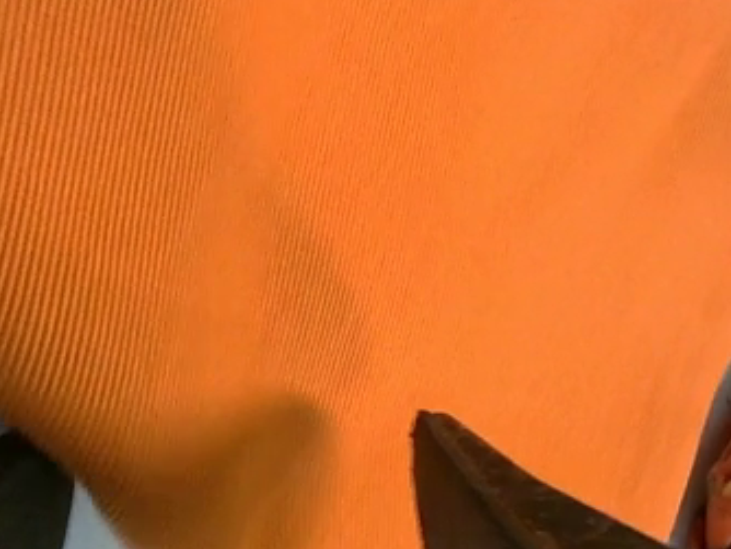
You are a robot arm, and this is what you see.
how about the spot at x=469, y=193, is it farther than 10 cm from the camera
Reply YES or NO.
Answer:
YES.
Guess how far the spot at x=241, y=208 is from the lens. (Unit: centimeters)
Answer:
13.5 cm.
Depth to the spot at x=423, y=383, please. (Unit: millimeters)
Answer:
172 mm.
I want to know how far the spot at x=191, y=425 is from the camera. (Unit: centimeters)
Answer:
13.0 cm.
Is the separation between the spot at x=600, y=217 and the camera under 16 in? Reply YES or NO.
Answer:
YES.
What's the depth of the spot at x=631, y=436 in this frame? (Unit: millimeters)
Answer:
226 mm.
